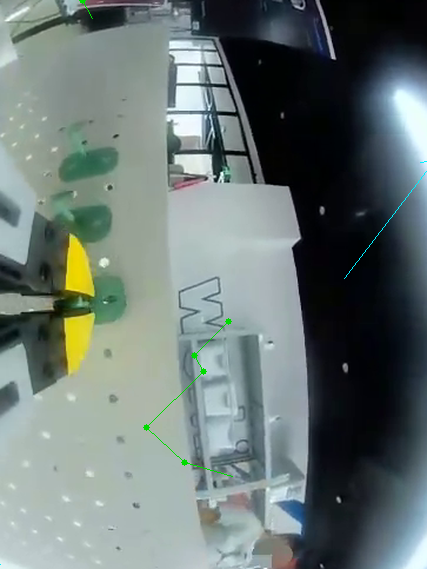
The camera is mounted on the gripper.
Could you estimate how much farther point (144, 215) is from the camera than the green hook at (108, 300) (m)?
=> About 0.02 metres.
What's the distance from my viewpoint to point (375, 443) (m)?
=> I'd estimate 1.59 metres.
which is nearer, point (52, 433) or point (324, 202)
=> Point (52, 433) is nearer.
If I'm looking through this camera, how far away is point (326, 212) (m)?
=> 2.36 metres from the camera.
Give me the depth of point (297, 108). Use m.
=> Its depth is about 2.49 metres.
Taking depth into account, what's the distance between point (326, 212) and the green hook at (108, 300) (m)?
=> Around 2.67 metres.
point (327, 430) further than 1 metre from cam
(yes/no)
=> yes
